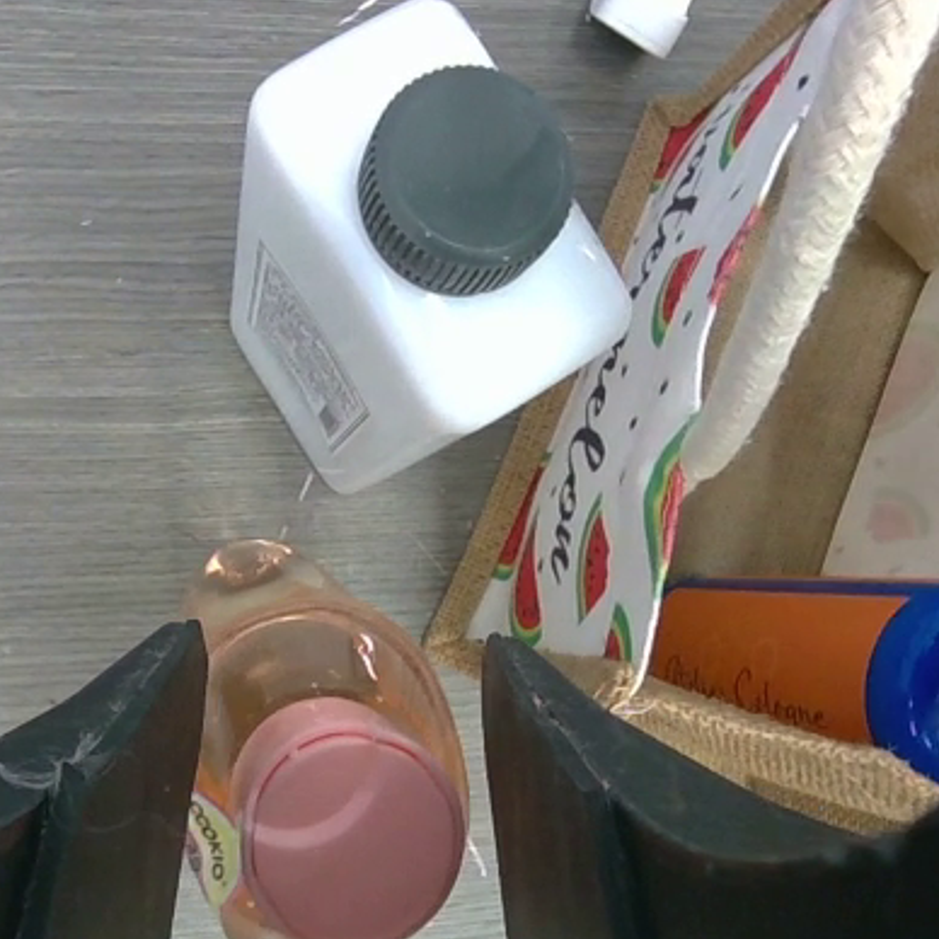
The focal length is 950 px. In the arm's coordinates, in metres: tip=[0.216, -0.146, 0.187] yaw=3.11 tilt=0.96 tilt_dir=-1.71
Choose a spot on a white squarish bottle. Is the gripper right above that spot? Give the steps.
White squarish bottle: pixel (427, 279)
Where the gripper would land: (335, 650)
Error right in the picture ~ 0.016 m
Error up in the picture ~ 0.063 m
Picture right, in the arm's axes = (cos(yaw), sin(yaw)) = (cos(3.11), sin(3.11)) = (-1.000, 0.032)
Picture up, in the arm's axes = (-sin(yaw), cos(yaw)) = (-0.032, -1.000)
Move = error right * picture right + error up * picture up = 0.016 * (-1.000, 0.032) + 0.063 * (-0.032, -1.000) = (-0.018, -0.062) m
Goal = tip + move = (0.216, -0.146) + (-0.018, -0.062) = (0.198, -0.208) m
Distance to move = sqrt((-0.018)**2 + (-0.062)**2) = 0.065 m
Lined up (within 0.02 m)? 0.065 >= 0.02, so no
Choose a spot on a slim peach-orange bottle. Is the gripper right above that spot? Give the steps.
Slim peach-orange bottle: pixel (330, 795)
Where the gripper would land: (335, 650)
Error right in the picture ~ -0.004 m
Error up in the picture ~ -0.018 m
Picture right, in the arm's axes = (cos(yaw), sin(yaw)) = (cos(3.11), sin(3.11)) = (-1.000, 0.032)
Picture up, in the arm's axes = (-sin(yaw), cos(yaw)) = (-0.032, -1.000)
Move = error right * picture right + error up * picture up = -0.004 * (-1.000, 0.032) + (-0.018) * (-0.032, -1.000) = (0.005, 0.018) m
Goal = tip + move = (0.216, -0.146) + (0.005, 0.018) = (0.221, -0.128) m
Distance to move = sqrt(0.005**2 + 0.018**2) = 0.019 m
Lined up (within 0.02 m)? 0.019 < 0.02, so yes
